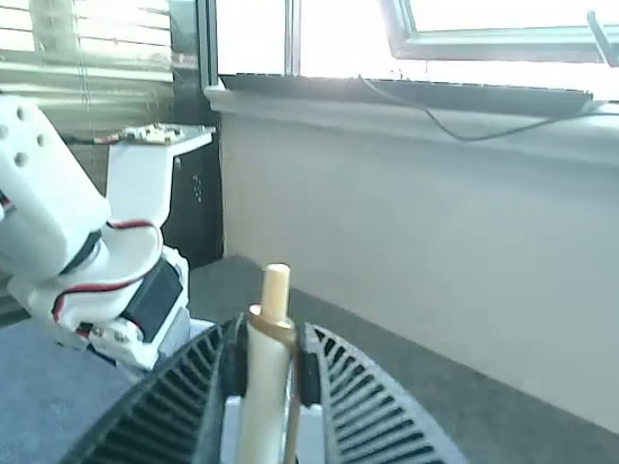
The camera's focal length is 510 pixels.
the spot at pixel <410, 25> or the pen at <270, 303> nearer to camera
the pen at <270, 303>
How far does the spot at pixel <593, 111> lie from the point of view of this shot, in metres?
0.434 m
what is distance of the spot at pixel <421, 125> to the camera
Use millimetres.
545 mm
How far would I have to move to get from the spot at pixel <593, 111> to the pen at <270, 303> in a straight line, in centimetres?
41.4 cm
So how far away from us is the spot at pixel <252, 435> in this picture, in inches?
5.0 in
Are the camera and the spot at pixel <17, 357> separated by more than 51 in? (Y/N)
N
